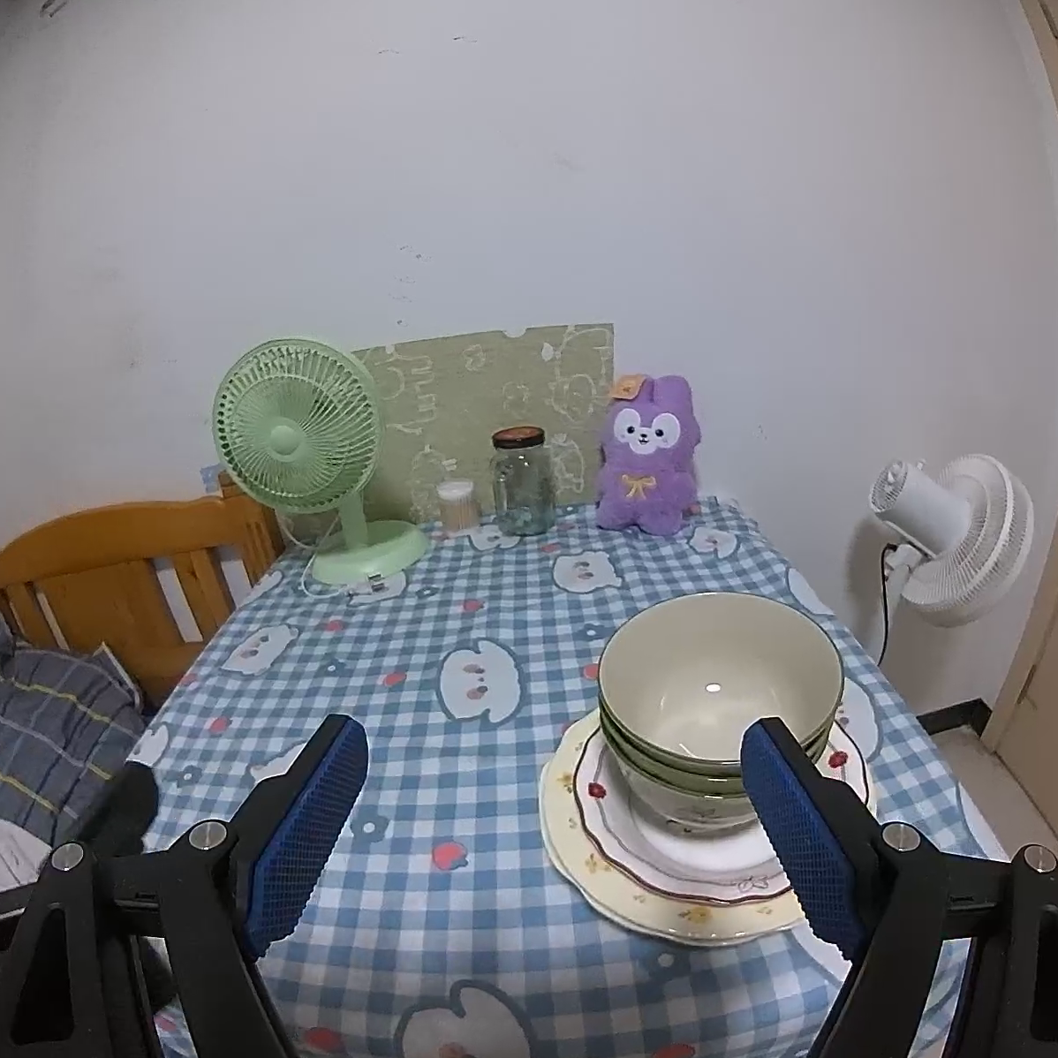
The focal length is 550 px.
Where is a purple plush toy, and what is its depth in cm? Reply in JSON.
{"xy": [653, 431], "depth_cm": 69.8}
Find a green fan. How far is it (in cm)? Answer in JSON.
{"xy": [294, 407], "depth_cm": 51.9}
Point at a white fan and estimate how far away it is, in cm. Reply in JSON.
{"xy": [962, 526], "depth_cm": 65.1}
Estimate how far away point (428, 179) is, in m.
0.596
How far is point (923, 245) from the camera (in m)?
0.640
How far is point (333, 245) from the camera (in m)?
0.626
